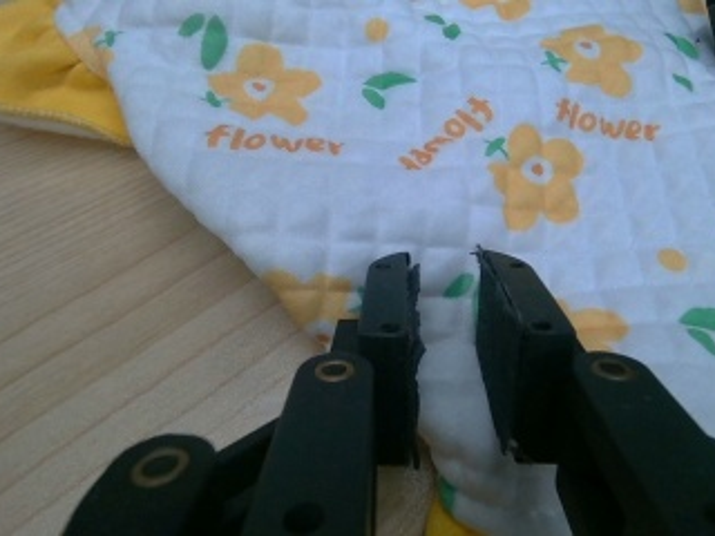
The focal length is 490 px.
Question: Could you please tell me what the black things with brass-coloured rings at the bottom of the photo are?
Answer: They are the jaws and linkages of a gripper.

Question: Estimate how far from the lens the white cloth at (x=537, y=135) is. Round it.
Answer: 5 inches.

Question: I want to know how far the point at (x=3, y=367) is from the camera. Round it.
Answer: 5 inches.

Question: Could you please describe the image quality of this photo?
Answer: Slightly soft and grainy

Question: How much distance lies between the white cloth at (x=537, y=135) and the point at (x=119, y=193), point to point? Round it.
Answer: 4 inches.

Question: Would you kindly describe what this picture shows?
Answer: A black gripper is positioned over a white quilted cloth printed with yellow-orange flowers, green leaves and the word "flower", lying on a light wood-grain surface.

